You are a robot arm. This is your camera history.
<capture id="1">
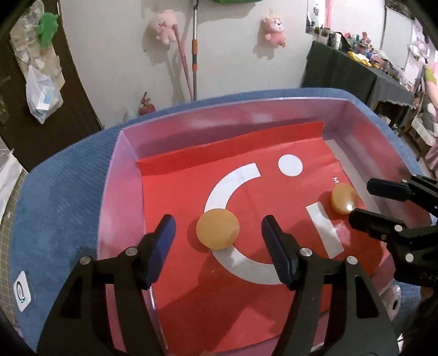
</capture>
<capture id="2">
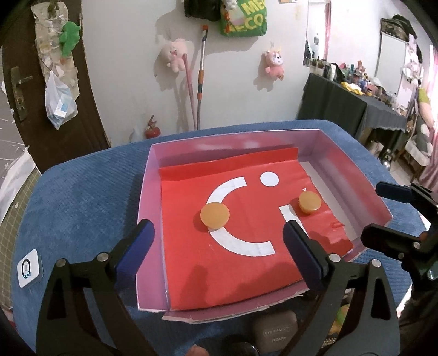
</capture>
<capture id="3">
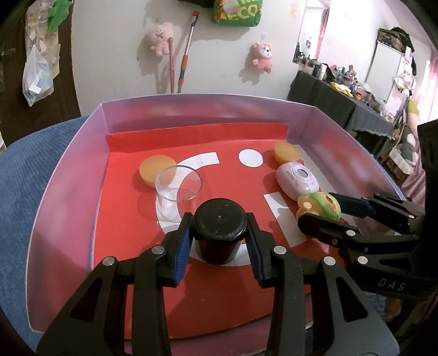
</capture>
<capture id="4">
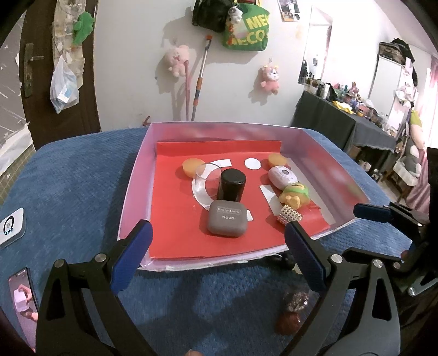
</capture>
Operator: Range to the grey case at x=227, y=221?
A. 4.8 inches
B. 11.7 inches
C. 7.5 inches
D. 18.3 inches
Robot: C
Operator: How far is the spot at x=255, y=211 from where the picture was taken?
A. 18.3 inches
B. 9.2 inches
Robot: B
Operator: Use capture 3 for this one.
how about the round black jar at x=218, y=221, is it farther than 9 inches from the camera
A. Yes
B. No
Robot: B
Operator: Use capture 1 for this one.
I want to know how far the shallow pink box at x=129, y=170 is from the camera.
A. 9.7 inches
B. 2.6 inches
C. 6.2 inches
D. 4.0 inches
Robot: C
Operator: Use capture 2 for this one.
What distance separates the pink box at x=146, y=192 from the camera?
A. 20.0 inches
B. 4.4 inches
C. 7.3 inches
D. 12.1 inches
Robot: C
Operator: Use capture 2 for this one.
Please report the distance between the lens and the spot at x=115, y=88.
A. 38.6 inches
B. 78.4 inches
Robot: A
